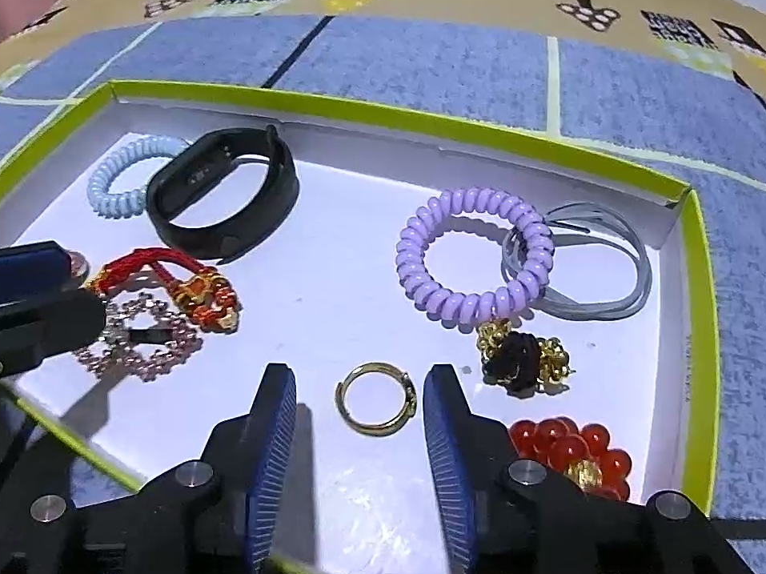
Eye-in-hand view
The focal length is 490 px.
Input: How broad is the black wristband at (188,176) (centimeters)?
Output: 6.1 centimeters wide.
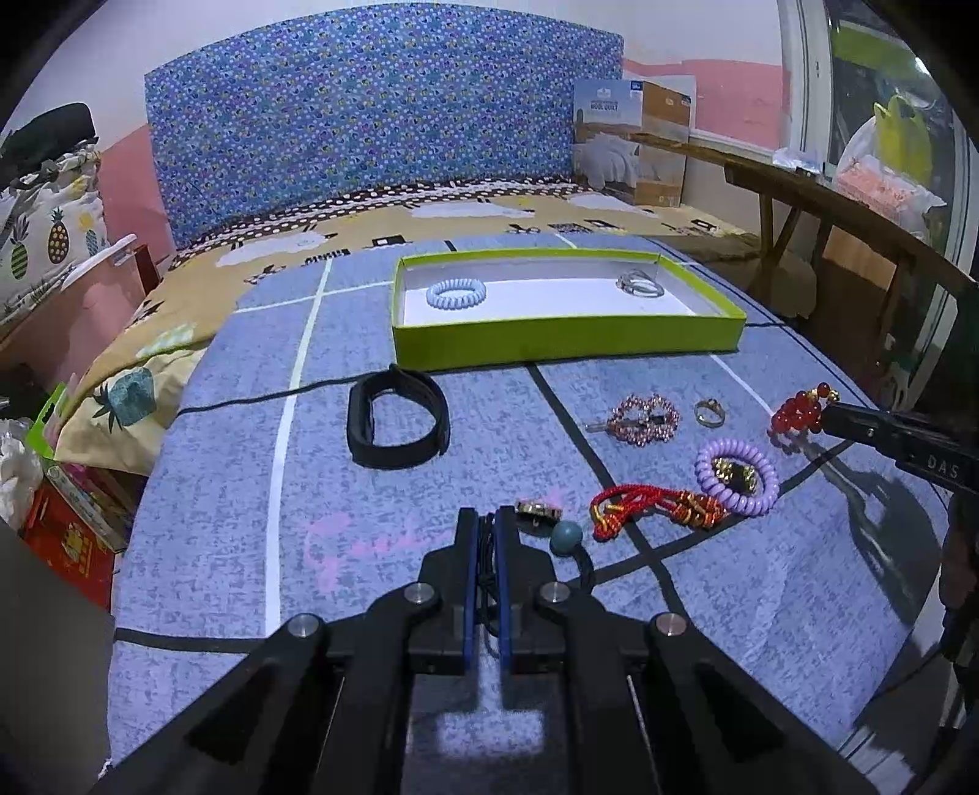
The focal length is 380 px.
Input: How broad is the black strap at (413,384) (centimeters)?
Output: 5.3 centimeters wide.
